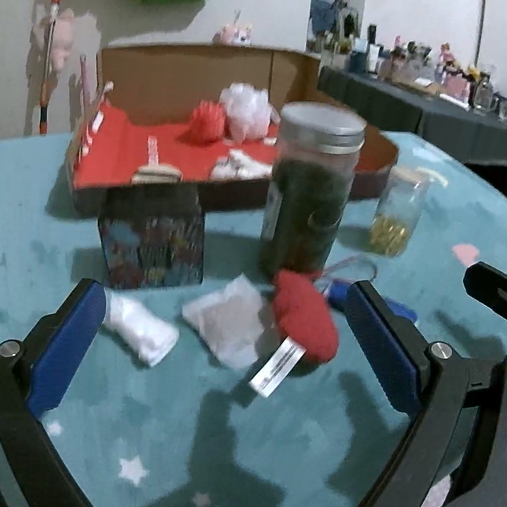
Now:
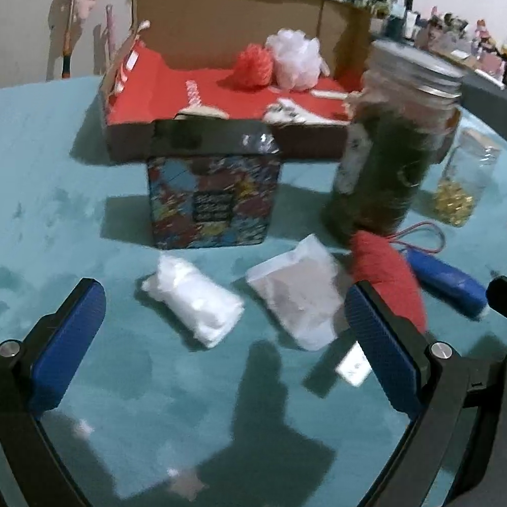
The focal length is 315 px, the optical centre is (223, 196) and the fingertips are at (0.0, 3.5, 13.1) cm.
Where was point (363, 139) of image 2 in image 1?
[275, 194]
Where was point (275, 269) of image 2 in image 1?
[207, 305]
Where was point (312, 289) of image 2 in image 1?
[238, 320]
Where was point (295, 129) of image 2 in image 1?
[233, 185]
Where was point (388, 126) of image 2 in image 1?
[296, 183]
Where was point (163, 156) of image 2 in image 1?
[110, 218]
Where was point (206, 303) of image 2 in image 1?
[146, 331]
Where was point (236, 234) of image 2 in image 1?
[177, 277]
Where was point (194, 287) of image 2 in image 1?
[138, 319]
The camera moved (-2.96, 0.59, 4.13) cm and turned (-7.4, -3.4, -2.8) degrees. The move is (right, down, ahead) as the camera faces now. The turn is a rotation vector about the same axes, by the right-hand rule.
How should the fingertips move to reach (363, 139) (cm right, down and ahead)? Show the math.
Same point in image 1: (275, 194)
Lens distortion: too large to triangulate
Estimated depth ≈ 16.1 cm
Right of the camera ≈ 7.8 cm
Down from the camera ≈ -3.2 cm
Offset = (right, down, depth) - fingertips = (7.8, -3.2, 16.1) - (0.0, 3.5, 13.1) = (7.8, -6.7, 3.0) cm
Would closing now pinch that exact spot? no
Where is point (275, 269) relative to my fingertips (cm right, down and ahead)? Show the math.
Same point in image 1: (207, 305)
Lens distortion: small
Corrected for the turn = (207, 305) rotated by (7.4, 3.4, 2.8) degrees = (222, 261)
Shift in x = 222 - 275 = -53 px
Pixels from centre = 222 - 223 = -1 px
Depth = (focal length · move right - pixels from centre · move ahead) / shift = (315 · (-2.96) - (-1) · 4.13) / (-53) = (-932.4 - (-4.13)) / (-53) = -928.27 / (-53) = 17.5 cm
Right of the camera ≈ 3.0 cm
Down from the camera ≈ 4.2 cm
Offset = (right, down, depth) - fingertips = (3.0, 4.2, 17.5) - (0.0, 3.5, 13.1) = (3.0, 0.7, 4.4) cm
Would closing now pinch that exact spot? no
